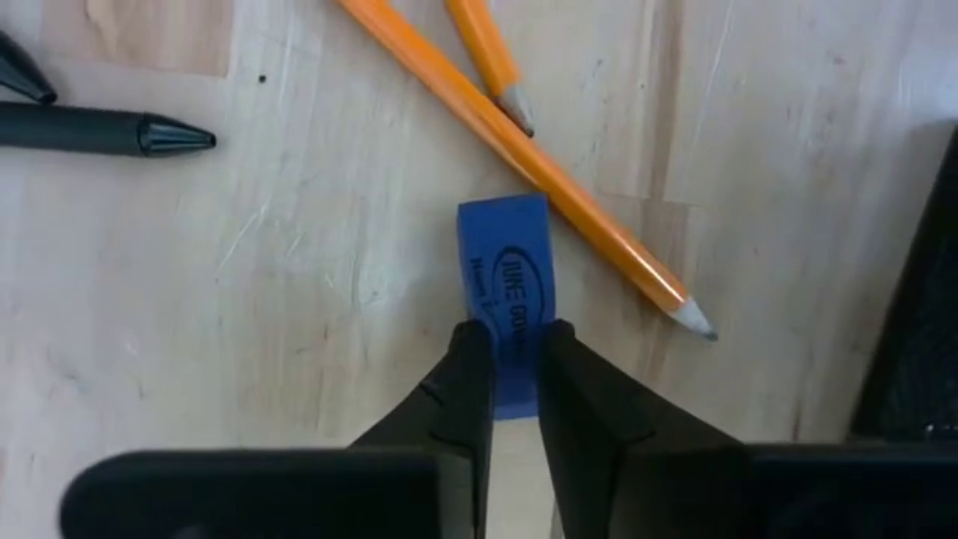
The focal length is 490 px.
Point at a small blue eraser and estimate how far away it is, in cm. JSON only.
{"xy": [503, 277], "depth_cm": 10.7}
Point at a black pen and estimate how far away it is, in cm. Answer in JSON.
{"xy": [104, 132], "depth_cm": 10.5}
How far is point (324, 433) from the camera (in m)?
0.123
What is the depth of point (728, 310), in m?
0.123
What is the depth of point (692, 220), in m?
0.121
